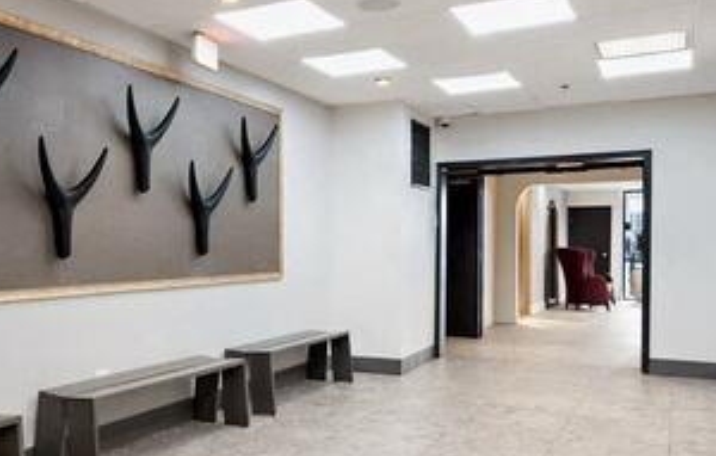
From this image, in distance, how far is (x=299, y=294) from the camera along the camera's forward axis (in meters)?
7.40

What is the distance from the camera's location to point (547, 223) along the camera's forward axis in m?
18.4

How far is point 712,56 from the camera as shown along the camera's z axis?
260 inches

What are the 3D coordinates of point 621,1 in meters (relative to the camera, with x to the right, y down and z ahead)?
(1.52, -1.35, 5.03)

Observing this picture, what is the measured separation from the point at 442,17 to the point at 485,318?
7862 mm

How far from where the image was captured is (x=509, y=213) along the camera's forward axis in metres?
13.7

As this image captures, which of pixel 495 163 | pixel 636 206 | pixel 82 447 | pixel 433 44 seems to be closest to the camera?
pixel 82 447

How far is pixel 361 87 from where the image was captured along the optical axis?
7.23 meters

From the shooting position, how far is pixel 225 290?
6.08 m

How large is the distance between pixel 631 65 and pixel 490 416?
3088 mm

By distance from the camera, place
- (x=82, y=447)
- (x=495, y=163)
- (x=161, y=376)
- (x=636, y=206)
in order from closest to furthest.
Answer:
(x=82, y=447) < (x=161, y=376) < (x=495, y=163) < (x=636, y=206)

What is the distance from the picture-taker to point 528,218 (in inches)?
619

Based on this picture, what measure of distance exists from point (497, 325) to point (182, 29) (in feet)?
29.9

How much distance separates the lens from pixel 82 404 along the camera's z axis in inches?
156

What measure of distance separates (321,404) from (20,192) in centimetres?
326

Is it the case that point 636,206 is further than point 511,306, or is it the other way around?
point 636,206

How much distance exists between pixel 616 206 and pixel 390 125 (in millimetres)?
14581

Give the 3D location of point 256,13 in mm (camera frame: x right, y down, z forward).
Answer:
(-665, -1376, 4905)

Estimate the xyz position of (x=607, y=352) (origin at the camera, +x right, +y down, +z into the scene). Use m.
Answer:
(2.94, 1.53, 10.04)

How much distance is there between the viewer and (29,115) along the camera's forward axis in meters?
4.08

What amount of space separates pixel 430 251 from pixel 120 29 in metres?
5.14

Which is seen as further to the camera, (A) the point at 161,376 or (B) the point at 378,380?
(B) the point at 378,380

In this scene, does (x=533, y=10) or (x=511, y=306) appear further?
(x=511, y=306)
